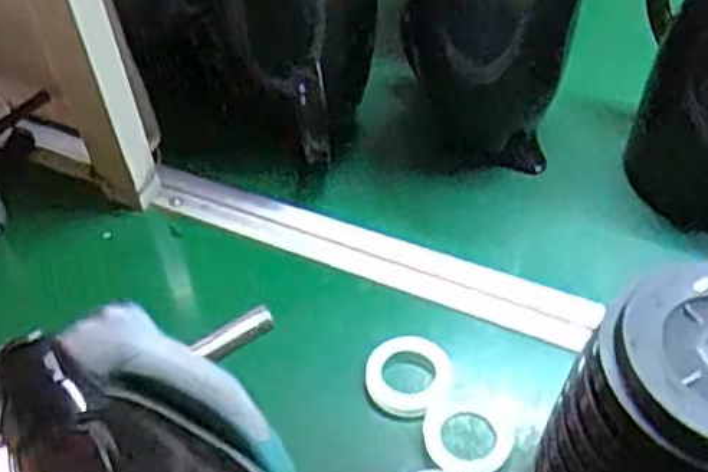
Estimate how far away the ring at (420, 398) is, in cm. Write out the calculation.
Edges: (363, 377), (450, 377)
Physical span: about 6.0 cm
Apparent span = 450 - 363 = 87 px
Focal length: about 840 px
Distance = focal length * physical span / apparent span = 840 * 6.0 / 87 = 57.9 cm
